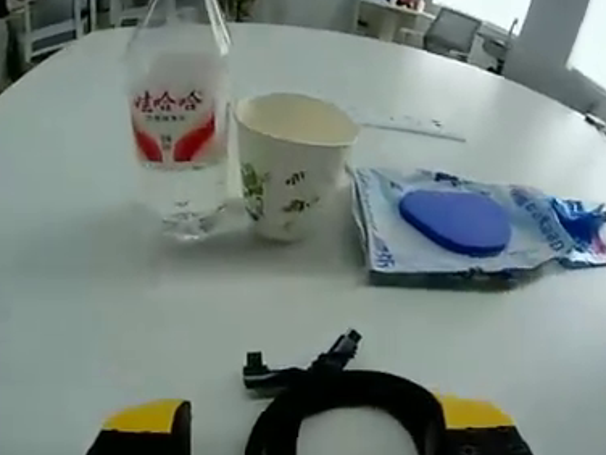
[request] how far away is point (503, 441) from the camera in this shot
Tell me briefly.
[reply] 6.2 centimeters from the camera.
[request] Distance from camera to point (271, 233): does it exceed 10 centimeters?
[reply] Yes.
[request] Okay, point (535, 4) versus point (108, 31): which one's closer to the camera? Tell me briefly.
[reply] Should be point (108, 31).
